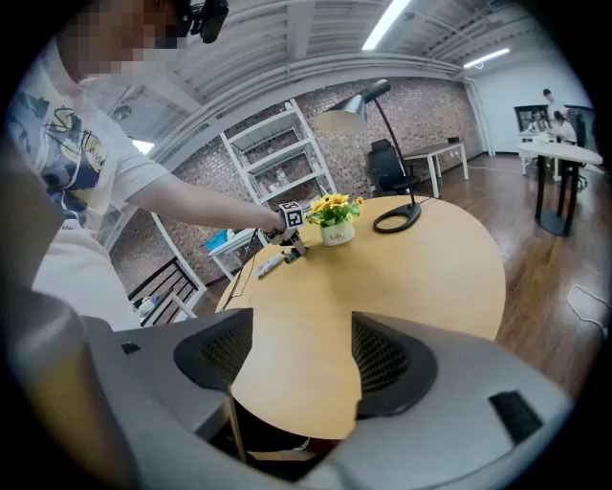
**Question:** Estimate the camera's range to the spot at (388, 121). Report lengths in feet. A rough figure will do. Answer in JSON.
**Answer:** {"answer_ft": 7}

**Question:** Tell me the distance between the camera and the spot at (371, 196). Report lengths in feet. A rough figure will do. Answer in JSON.
**Answer:** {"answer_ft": 8}

**Question:** How far is it from the spot at (318, 282) over to the spot at (371, 196), in feet? A rough figure will do. Answer in JSON.
**Answer:** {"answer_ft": 9}

**Question:** Please report the distance between the lens and the spot at (193, 159). Report lengths in feet. A rough figure will do. Answer in JSON.
**Answer:** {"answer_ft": 7}

**Question:** How much farther from the viewer is the spot at (339, 146) than the spot at (318, 282), in feet? A rough figure will do. Answer in JSON.
**Answer:** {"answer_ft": 6}

**Question:** Compute the depth of the spot at (319, 144) in camera coordinates. Report lengths in feet. A rough figure will do. Answer in JSON.
**Answer:** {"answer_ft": 7}

**Question:** 2 feet — is the spot at (405, 213) closer than that to the camera? Answer in JSON.
**Answer:** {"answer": true}

